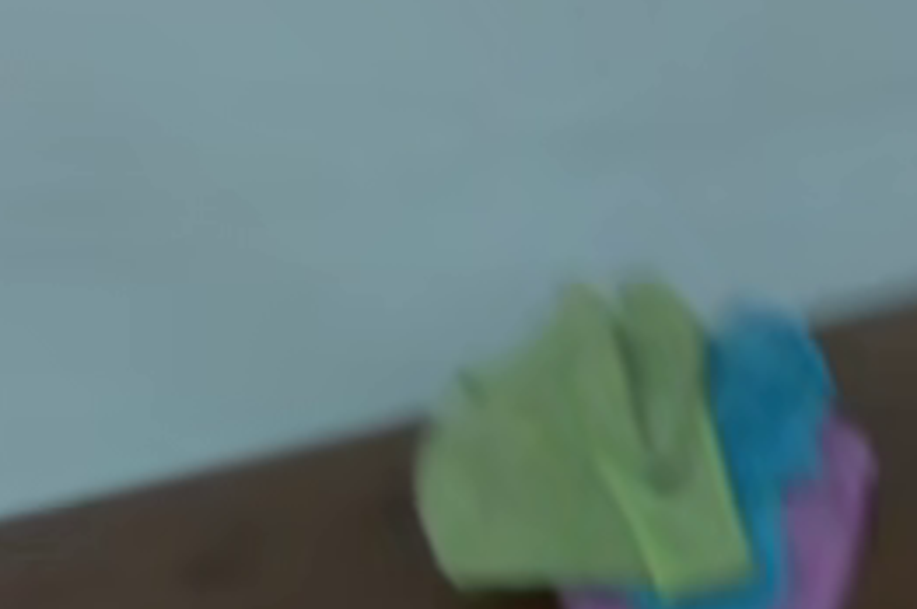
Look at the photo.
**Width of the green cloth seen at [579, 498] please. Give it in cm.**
13.2 cm

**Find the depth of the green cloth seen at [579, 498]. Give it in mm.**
450 mm

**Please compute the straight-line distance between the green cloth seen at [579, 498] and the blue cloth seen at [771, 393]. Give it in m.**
0.112 m

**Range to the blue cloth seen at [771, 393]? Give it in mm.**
510 mm

